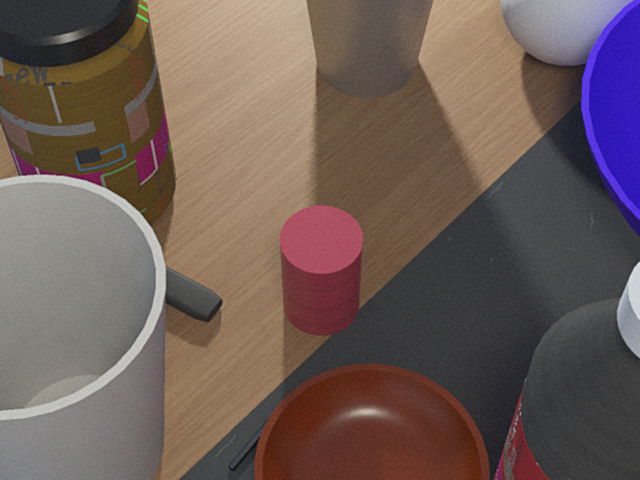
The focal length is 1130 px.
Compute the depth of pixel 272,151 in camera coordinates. 53.4 cm
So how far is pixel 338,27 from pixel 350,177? 6.9 cm
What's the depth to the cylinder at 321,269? 43.7 cm
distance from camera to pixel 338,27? 51.2 cm
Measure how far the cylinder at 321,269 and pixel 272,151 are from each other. 11.3 cm
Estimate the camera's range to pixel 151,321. 34.7 cm
